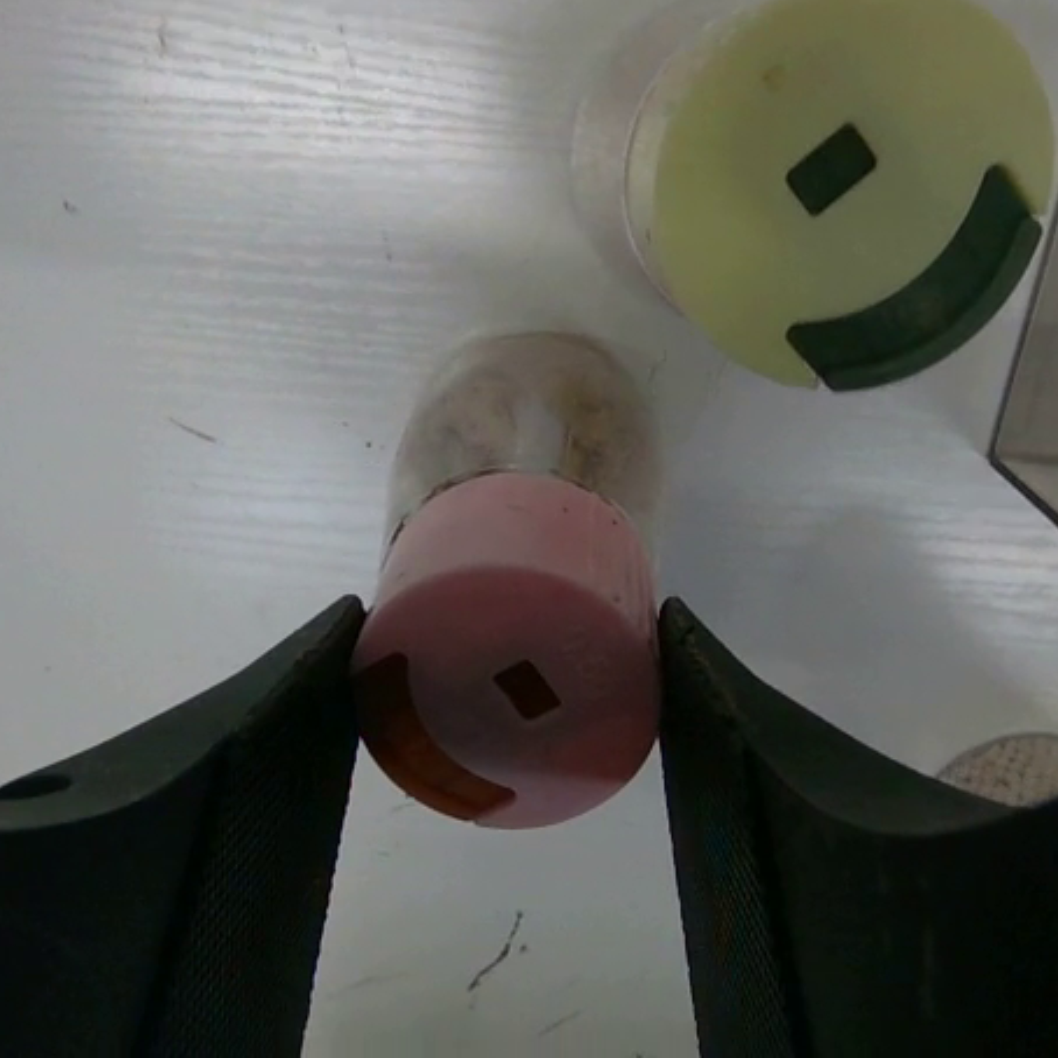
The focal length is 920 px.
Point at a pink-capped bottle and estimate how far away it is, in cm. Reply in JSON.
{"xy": [511, 697], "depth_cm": 12.6}
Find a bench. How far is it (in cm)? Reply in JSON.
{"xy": [80, 290], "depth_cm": 21.5}
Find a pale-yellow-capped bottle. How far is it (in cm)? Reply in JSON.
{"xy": [837, 173], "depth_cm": 10.4}
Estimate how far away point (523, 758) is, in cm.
13.0
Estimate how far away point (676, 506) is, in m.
0.236
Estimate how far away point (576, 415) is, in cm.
19.3
